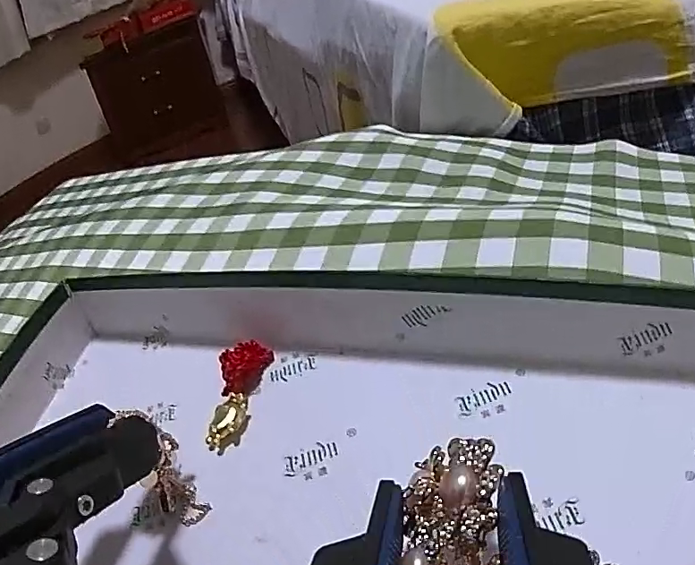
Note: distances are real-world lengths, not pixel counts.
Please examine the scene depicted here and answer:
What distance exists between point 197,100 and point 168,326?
1948 mm

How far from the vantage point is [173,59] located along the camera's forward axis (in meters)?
1.853

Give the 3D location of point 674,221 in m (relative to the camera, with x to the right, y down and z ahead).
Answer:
(0.166, -0.037, 0.247)

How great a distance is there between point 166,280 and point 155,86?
6.358ft

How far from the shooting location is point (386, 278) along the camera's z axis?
17.8cm

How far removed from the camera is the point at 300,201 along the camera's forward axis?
30.3 cm

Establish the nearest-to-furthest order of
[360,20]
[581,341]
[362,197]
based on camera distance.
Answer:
[581,341] → [362,197] → [360,20]

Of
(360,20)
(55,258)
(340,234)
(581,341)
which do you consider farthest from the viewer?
(360,20)

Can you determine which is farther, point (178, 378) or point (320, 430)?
point (178, 378)

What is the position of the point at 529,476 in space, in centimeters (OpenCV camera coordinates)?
(5.1, 5.5, 14.2)

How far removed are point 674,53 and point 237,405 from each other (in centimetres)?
41.8

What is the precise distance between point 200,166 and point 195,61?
5.486ft

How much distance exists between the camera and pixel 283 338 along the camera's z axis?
0.684 feet

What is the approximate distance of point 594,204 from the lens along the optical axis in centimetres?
27.0

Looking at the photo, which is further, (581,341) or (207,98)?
(207,98)

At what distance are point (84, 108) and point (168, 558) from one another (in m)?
2.438

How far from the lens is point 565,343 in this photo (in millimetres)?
164

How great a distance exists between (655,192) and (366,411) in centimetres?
21.5

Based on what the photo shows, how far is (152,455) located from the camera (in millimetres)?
152

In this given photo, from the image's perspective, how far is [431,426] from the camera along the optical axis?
166 millimetres

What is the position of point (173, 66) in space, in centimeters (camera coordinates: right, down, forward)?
(-66.7, -80.6, 186.3)

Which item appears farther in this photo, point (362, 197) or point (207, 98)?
point (207, 98)

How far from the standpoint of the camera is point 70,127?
2161 millimetres
